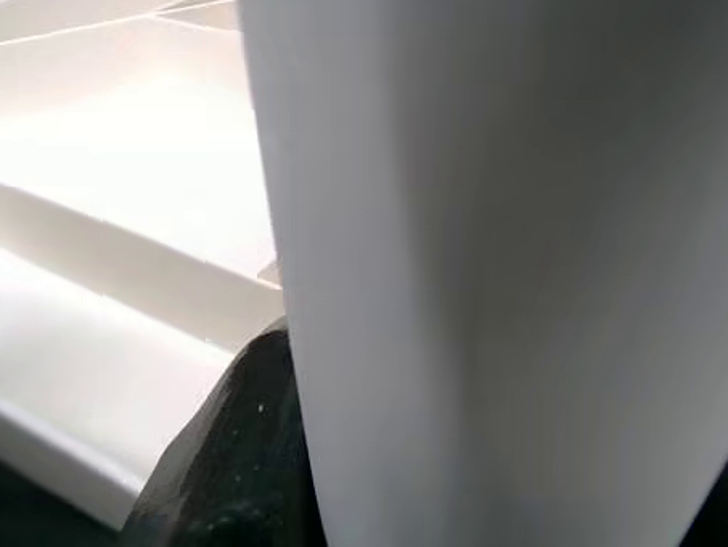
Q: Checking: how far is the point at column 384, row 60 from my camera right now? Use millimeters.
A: 42 millimeters
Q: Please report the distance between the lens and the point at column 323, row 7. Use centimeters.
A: 4.3 centimeters
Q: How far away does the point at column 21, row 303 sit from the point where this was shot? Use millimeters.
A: 195 millimeters
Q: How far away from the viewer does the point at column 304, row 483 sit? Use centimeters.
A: 6.1 centimeters
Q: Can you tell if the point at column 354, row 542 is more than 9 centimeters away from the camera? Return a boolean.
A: False
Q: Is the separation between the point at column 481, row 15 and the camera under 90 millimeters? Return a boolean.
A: True
